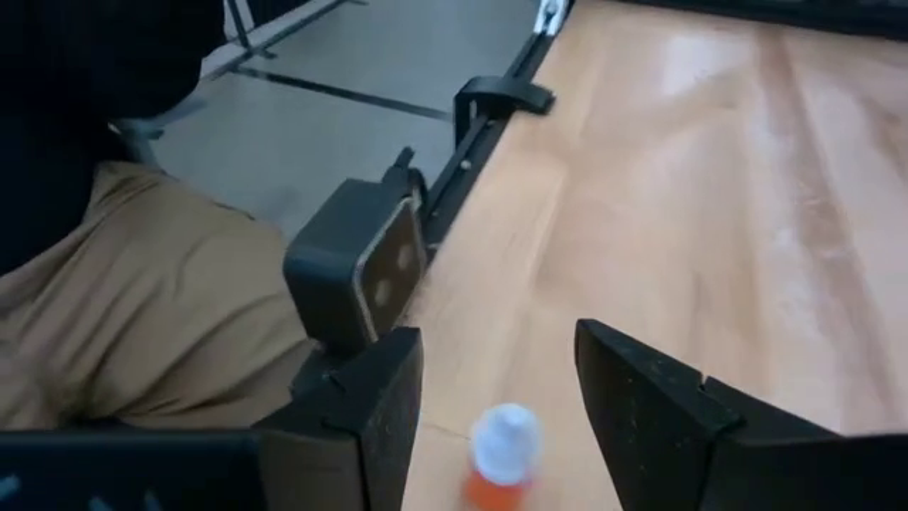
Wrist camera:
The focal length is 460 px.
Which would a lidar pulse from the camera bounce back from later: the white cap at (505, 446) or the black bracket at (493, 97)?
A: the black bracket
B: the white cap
A
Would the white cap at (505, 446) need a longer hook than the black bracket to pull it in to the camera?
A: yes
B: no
B
